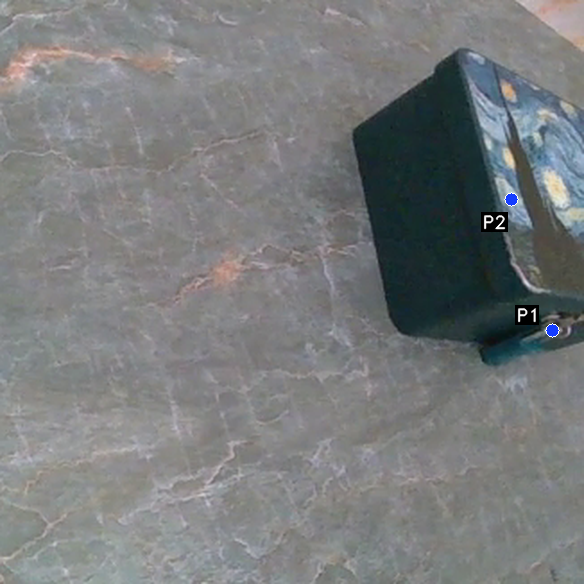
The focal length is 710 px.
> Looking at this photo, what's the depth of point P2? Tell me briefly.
Maybe 32.0 cm.
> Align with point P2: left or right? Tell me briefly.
My answer: right.
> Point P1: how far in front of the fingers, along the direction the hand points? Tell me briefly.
25.6 cm in the pointing direction.
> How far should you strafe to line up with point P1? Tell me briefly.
Just about 15.0 cm to the right.
